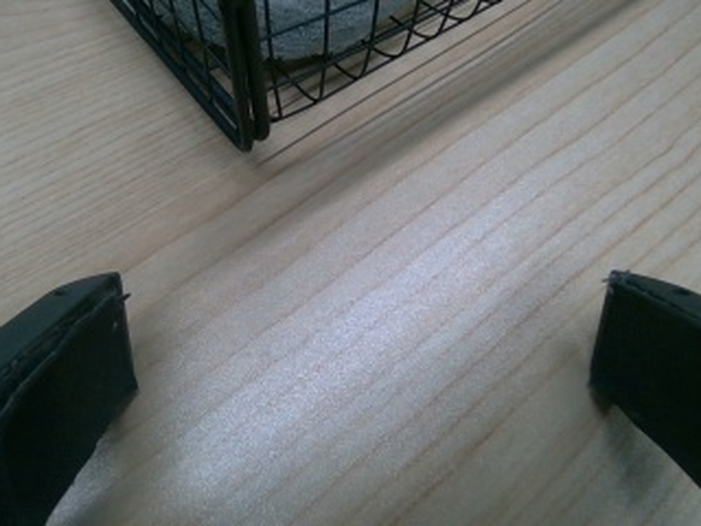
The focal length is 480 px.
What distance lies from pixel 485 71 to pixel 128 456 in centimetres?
13.4

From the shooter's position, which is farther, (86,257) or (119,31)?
(119,31)

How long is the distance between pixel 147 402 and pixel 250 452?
0.077 ft

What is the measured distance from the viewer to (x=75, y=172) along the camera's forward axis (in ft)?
0.380

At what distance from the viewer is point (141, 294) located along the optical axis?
0.103 metres

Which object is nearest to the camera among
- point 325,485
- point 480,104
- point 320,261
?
point 325,485

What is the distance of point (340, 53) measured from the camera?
13.0cm

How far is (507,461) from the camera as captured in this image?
0.094 meters

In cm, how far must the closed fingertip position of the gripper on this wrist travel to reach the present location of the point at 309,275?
1.2

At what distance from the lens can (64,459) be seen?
64 mm

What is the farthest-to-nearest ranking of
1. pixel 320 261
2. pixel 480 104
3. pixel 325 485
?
pixel 480 104
pixel 320 261
pixel 325 485

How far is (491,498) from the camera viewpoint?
0.091 meters

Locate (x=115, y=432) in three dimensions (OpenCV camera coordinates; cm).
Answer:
(-4.6, 3.4, 9.0)

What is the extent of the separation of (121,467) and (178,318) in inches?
1.22

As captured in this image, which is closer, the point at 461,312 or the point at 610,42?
the point at 461,312

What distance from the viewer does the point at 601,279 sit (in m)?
0.113

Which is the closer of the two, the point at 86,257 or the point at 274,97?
the point at 86,257

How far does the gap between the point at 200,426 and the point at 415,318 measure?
5.0 centimetres

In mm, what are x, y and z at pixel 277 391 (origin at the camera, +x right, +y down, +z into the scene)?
(-15, 26, 96)

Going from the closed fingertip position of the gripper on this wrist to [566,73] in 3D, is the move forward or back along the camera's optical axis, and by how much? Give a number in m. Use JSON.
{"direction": "forward", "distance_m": 0.028}

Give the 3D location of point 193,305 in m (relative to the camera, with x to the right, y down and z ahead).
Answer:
(-0.035, 0.009, 0.102)

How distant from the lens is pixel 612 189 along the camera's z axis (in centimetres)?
12.4

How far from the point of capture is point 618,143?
5.14 inches

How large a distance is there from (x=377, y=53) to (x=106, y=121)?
79mm

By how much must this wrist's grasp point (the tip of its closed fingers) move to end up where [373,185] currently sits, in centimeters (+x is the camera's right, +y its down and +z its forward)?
(0.5, -2.6, 0.7)

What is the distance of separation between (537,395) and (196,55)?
0.123 meters

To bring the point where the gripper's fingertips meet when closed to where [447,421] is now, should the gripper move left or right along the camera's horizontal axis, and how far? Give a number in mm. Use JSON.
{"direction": "right", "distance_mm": 18}
